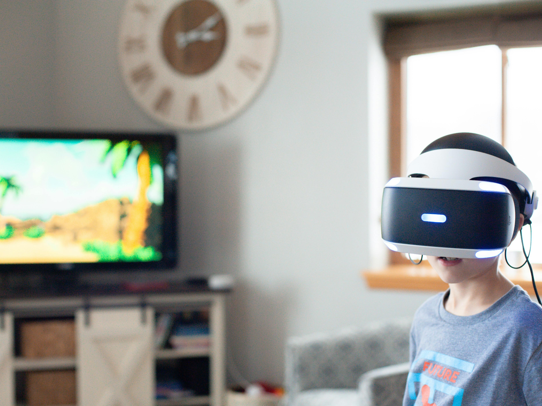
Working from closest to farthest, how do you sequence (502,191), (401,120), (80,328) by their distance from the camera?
1. (502,191)
2. (80,328)
3. (401,120)

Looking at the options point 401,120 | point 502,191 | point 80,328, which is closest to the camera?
point 502,191

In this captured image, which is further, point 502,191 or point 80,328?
point 80,328

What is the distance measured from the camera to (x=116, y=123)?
116 inches

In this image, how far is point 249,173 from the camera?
111 inches

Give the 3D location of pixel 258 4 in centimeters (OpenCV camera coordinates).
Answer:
(-7, -106, 275)

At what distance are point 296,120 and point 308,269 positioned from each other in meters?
0.79

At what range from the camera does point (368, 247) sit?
8.52 ft

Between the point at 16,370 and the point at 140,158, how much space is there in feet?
3.78

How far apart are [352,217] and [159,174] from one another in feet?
3.28

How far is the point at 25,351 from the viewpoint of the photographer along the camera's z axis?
2340 millimetres

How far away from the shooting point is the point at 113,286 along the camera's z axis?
2.54 m

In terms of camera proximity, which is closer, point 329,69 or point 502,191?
point 502,191

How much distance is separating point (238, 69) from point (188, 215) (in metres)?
0.85

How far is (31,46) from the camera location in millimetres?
2924

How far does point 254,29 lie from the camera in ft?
9.08

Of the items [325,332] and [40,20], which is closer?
[325,332]

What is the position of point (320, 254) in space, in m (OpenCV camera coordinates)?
(0.26, 0.27, 2.69)

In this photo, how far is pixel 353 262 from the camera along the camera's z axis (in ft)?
8.65

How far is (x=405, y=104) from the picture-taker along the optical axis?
2.82m

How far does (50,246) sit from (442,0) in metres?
2.24

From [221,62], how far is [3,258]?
1.49m

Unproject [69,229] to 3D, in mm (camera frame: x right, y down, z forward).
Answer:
(-983, 131, 2518)
